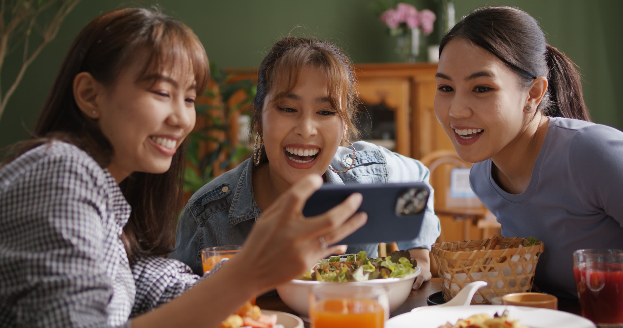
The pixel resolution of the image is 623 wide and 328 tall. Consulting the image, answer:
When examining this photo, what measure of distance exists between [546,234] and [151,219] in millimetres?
1000

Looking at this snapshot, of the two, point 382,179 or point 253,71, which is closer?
point 382,179

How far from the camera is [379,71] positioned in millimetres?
3814

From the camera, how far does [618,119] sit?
4238 millimetres

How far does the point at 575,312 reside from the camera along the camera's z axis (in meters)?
1.01

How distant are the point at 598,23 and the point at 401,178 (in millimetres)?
3514

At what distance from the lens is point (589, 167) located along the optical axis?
1195 millimetres

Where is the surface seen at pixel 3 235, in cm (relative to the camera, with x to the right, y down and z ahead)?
(-45, 11, 72)

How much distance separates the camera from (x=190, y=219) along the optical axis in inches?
59.3

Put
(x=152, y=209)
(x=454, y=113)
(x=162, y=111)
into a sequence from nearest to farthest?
1. (x=162, y=111)
2. (x=152, y=209)
3. (x=454, y=113)

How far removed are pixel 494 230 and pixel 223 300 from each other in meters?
3.85

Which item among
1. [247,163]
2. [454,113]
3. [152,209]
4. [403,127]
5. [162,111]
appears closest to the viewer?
[162,111]

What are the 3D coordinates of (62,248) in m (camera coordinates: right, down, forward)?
(-0.35, 0.12, 0.69)

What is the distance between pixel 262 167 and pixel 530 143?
34.4 inches

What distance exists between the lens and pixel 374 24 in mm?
4430

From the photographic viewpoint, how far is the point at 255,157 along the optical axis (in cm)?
166

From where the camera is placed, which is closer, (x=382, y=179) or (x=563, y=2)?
(x=382, y=179)

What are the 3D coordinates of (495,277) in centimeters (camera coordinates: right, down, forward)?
(39, 24, 102)

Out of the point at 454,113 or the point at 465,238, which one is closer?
the point at 454,113

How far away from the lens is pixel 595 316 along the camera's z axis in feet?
3.00

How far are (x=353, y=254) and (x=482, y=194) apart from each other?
0.54 meters

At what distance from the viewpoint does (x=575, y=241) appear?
1235 mm

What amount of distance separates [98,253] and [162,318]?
137 mm
